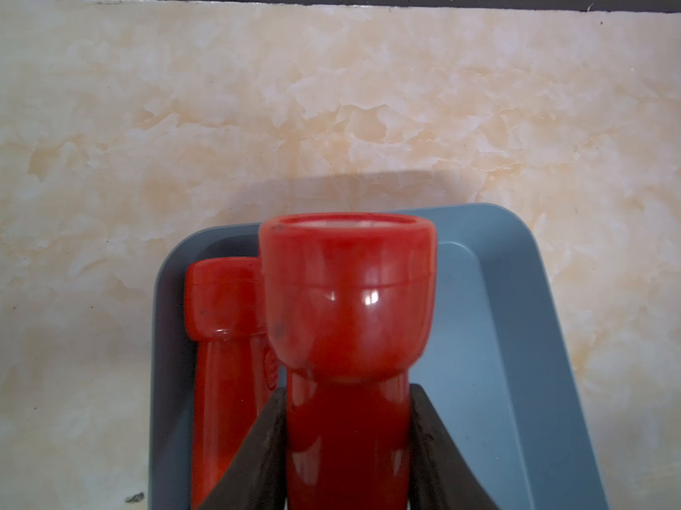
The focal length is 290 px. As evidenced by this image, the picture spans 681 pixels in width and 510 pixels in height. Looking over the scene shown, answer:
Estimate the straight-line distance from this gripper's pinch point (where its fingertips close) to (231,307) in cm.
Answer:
5.8

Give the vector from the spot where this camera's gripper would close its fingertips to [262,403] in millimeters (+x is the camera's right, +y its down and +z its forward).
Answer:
(-33, 10, 23)

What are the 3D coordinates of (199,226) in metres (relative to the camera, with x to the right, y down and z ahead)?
(-0.082, -0.016, 0.166)

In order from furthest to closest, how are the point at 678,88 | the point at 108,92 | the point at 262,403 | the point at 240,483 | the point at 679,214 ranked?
the point at 678,88 → the point at 679,214 → the point at 108,92 → the point at 262,403 → the point at 240,483

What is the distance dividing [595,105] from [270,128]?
0.242m

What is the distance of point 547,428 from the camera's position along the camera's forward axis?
0.485 ft

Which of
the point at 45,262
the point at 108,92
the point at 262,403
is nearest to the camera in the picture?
the point at 262,403

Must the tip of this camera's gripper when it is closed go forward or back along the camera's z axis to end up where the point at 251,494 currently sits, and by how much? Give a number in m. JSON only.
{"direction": "back", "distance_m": 0.036}

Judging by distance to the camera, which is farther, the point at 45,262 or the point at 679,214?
the point at 679,214

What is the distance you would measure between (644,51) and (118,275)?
0.413 metres

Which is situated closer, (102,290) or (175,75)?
(102,290)

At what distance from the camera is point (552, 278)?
0.590 ft

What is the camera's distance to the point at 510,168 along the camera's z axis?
193 millimetres

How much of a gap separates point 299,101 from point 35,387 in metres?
0.204

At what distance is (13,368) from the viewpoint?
143 millimetres

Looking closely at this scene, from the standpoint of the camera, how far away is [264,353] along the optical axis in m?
0.124

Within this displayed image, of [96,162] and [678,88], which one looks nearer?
[96,162]

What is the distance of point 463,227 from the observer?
0.160 metres

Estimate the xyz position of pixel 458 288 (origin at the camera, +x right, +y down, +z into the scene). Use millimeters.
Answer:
(71, 18, 171)

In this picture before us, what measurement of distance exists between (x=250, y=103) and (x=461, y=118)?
0.475ft

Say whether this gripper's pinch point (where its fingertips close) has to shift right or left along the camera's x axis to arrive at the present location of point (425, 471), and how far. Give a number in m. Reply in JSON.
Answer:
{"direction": "right", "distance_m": 0.020}

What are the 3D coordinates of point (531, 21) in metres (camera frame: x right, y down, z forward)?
(0.153, -0.175, 0.222)

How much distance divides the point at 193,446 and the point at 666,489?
0.822ft

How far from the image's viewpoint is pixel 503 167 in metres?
0.193

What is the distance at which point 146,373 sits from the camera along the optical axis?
148mm

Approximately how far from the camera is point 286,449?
0.079 metres

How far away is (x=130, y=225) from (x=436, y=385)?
7.51 inches
